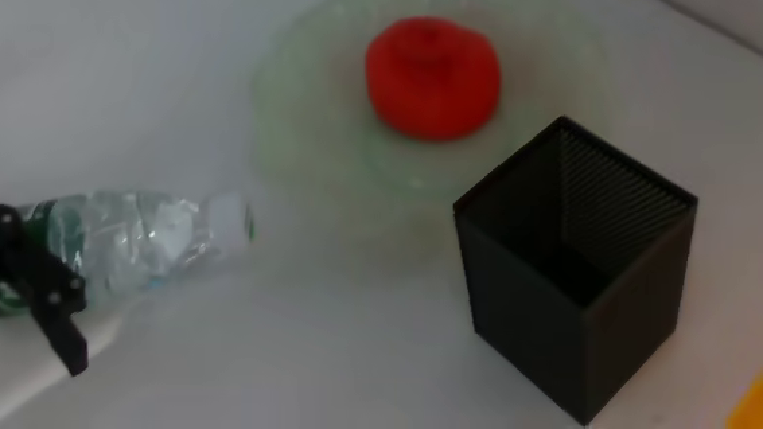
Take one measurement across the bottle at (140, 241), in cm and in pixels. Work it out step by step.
Real size: about 5.4 cm
Endpoints: (130, 192), (150, 285)
Apparent size = sqrt((150 - 130)^2 + (285 - 192)^2) = 95 px
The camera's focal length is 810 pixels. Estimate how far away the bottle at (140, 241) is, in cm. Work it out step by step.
Distance = focal length * real size / apparent size = 810 * 5.4 / 95 = 46.0 cm
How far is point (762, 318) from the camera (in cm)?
40.6
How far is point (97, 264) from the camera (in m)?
0.433
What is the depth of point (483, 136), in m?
0.507
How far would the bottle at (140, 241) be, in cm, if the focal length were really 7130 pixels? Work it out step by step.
Distance = focal length * real size / apparent size = 7130 * 5.4 / 95 = 405.3 cm
